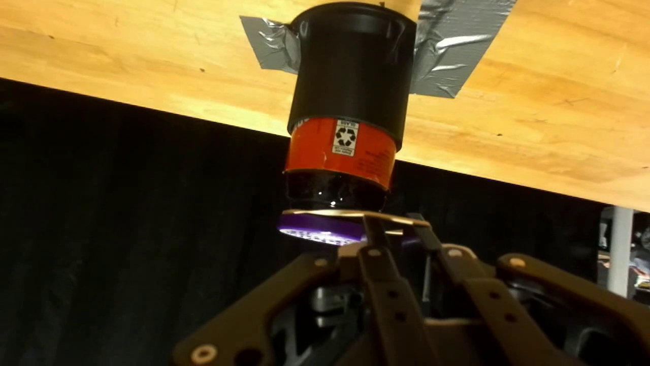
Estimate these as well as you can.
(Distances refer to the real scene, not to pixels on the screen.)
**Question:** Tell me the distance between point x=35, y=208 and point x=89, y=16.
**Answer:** Approx. 66.0 cm.

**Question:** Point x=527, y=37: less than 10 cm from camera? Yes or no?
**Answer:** No.

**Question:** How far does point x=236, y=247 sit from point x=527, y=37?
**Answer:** Approx. 70.5 cm.

